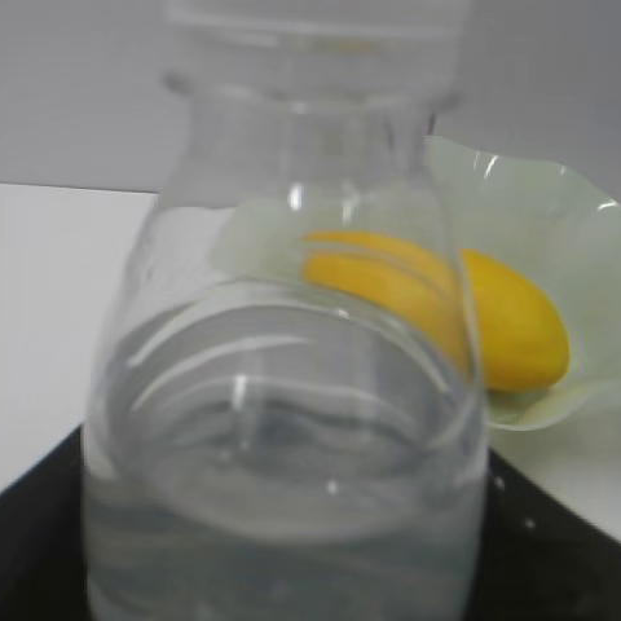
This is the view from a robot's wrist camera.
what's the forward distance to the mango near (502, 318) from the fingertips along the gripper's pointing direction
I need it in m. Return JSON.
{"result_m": 0.143}

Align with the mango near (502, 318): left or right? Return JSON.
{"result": "right"}

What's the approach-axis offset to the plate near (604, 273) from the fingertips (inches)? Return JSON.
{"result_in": 8.0}

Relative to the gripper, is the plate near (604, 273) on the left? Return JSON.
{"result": false}

